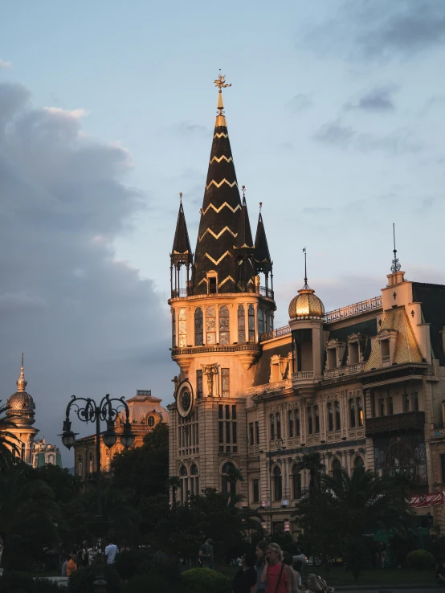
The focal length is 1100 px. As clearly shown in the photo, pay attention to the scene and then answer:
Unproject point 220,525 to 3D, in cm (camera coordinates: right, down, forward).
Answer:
(-11, 1278, 6138)

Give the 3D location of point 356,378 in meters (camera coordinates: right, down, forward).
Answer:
(9.33, 5.75, 76.62)

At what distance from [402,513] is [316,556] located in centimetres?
536

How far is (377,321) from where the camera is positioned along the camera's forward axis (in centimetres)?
7725

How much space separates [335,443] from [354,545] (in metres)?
31.1

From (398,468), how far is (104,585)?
138 feet

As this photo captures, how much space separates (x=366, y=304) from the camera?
262ft

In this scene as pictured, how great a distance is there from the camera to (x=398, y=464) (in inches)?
2840

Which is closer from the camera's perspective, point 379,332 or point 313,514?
point 313,514

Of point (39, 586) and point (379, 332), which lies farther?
point (379, 332)

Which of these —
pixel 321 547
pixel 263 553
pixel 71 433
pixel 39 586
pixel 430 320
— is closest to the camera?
pixel 263 553

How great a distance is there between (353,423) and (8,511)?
3022 cm

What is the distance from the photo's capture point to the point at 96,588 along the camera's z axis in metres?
33.2

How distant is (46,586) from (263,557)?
10.5 metres

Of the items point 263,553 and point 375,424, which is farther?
point 375,424

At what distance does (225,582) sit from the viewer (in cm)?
3341

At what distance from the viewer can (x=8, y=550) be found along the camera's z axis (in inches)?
2235

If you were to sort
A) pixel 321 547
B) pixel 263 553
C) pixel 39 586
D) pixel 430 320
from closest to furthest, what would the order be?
pixel 263 553
pixel 39 586
pixel 321 547
pixel 430 320

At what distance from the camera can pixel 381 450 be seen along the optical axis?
2906 inches

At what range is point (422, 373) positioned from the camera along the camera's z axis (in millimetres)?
71188

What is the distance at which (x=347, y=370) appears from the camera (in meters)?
78.6

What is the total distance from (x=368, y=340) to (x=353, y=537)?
2955 centimetres

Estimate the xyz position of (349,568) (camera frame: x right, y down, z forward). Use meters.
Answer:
(5.60, 11.96, 48.28)
